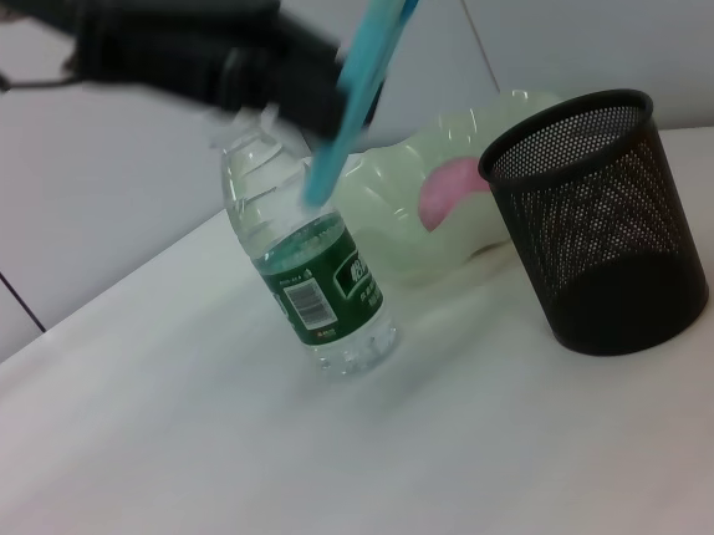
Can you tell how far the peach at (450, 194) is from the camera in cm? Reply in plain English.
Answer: Estimated at 51 centimeters.
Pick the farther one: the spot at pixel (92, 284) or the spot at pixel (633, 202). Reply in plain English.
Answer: The spot at pixel (92, 284).
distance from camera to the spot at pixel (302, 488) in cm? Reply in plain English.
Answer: That's 39 centimeters.
